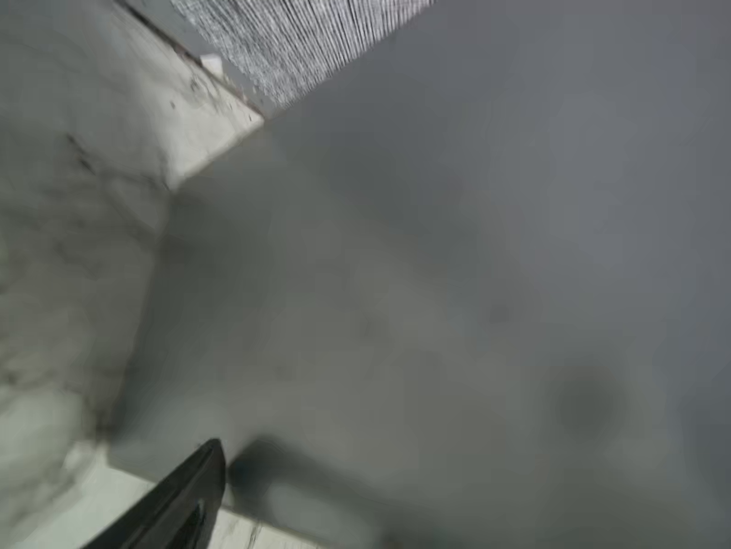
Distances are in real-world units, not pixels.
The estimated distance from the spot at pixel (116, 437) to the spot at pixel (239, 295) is 10 centimetres.
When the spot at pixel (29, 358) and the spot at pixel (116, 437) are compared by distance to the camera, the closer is the spot at pixel (29, 358).
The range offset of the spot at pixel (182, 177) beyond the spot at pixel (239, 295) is 9 centimetres.
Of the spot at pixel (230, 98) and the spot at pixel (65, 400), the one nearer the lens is the spot at pixel (65, 400).
